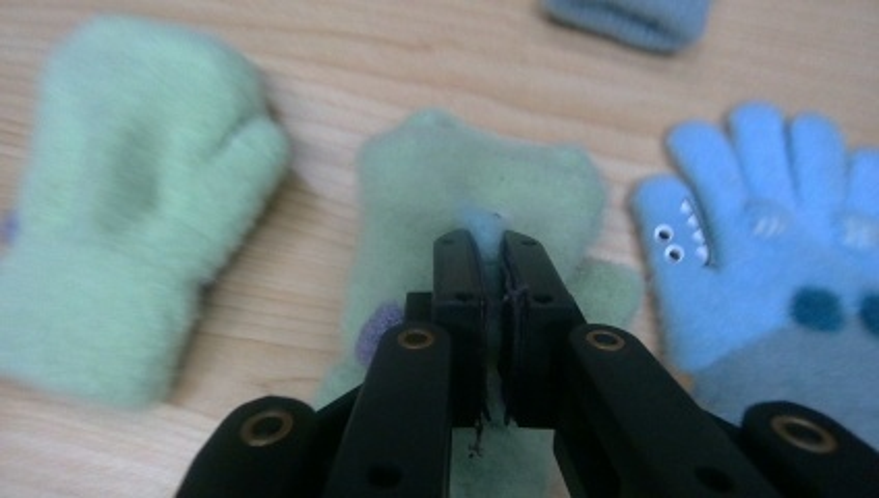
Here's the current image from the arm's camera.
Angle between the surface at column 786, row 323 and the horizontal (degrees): 2
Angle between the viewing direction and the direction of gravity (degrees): 18
